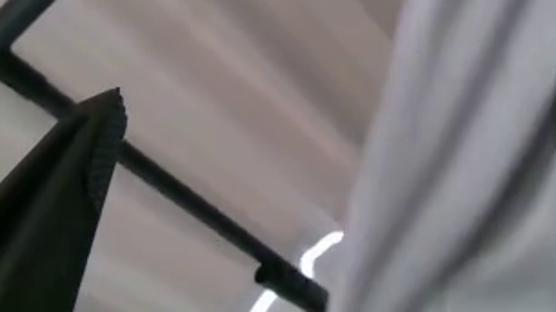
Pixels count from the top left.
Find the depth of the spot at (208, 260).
1.44 m

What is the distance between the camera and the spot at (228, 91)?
1.26 m

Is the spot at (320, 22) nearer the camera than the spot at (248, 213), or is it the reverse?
The spot at (320, 22)

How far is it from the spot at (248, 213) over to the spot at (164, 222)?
0.21 m

